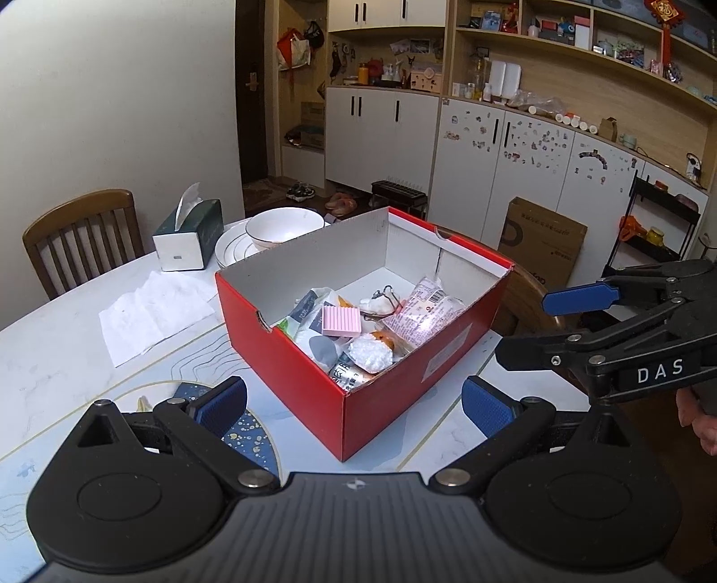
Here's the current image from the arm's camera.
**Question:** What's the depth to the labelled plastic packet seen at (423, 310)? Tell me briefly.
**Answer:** Looks like 13.6 inches.

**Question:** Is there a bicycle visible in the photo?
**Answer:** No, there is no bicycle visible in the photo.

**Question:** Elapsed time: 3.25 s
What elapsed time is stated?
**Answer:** The stated elapsed time is 3.25 s.

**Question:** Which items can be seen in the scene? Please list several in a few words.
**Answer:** Open box, tissue box, bowl, chair, cabinets, shelves.

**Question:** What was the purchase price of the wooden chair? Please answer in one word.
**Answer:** Unknown.

